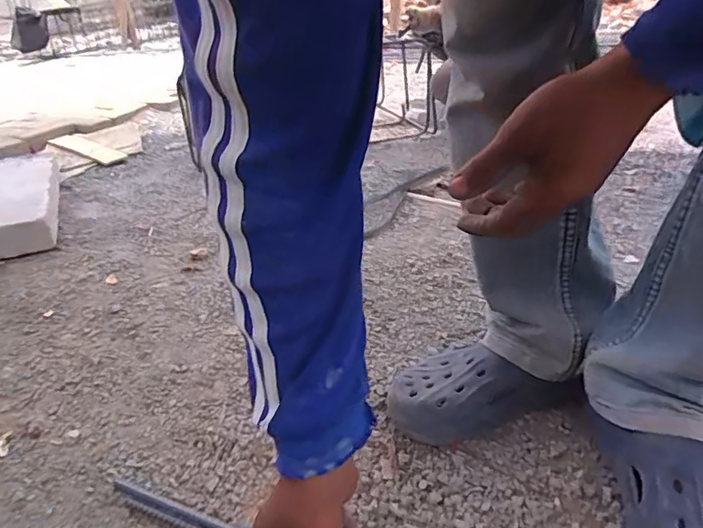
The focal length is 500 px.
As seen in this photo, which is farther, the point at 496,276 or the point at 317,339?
the point at 496,276

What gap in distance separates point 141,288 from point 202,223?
0.926ft

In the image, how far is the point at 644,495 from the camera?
17.32 inches

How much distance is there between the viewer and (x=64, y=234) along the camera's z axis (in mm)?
1109

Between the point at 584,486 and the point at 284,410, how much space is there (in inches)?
13.61

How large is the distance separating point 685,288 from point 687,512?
6.94 inches

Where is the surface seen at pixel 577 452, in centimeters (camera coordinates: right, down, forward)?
(23.0, 19.5, 54.4)

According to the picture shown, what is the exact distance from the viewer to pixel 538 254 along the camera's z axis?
1.737ft

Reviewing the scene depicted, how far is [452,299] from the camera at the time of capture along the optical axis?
795mm

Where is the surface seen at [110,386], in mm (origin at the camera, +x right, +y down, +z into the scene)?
(-333, 169, 661)

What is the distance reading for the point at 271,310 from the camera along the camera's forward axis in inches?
11.78

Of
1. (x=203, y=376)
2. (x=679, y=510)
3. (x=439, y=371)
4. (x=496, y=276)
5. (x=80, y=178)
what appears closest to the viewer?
(x=679, y=510)

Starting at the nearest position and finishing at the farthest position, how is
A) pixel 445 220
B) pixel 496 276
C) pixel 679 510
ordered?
pixel 679 510
pixel 496 276
pixel 445 220

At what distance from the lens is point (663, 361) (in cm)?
43.8

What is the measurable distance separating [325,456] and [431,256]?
624 mm

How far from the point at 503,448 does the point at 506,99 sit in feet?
1.159

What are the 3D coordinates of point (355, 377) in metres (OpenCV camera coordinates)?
(0.001, 0.076, 0.338)

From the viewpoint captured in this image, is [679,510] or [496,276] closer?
[679,510]

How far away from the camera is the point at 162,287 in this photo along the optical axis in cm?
88.8

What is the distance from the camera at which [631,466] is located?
1.543 feet

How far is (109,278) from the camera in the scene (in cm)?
93.4

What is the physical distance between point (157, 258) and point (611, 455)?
837 millimetres
